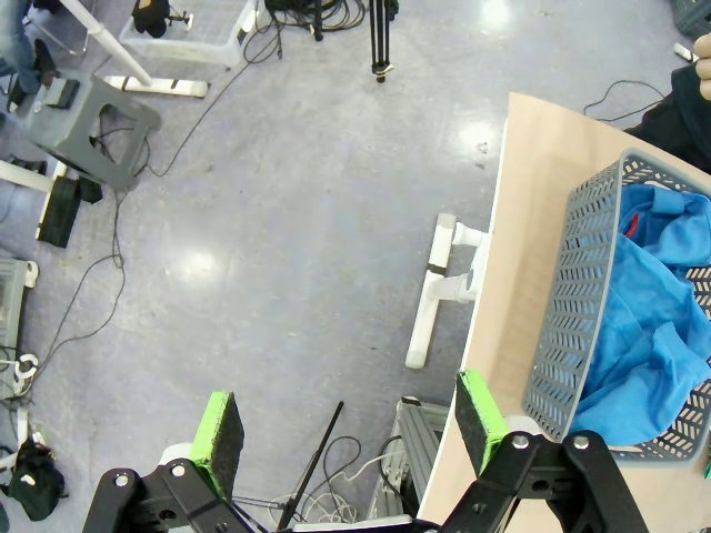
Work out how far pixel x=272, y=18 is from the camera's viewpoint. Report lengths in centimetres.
136 centimetres.

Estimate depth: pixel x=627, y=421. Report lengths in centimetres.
31 centimetres.

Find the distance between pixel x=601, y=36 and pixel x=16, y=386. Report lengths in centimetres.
306 centimetres.

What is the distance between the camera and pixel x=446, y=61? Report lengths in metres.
1.34 metres.

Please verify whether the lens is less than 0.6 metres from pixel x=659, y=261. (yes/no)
Yes.

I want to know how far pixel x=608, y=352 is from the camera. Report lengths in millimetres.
371 millimetres.

